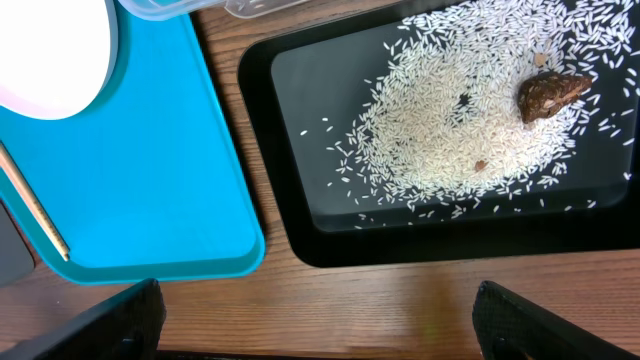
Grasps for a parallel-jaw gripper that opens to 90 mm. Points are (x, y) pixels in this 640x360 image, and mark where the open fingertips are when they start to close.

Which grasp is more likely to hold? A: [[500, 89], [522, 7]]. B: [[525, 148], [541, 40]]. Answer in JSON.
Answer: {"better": "B", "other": "slips"}

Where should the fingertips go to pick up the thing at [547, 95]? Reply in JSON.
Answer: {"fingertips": [[538, 132], [560, 56]]}

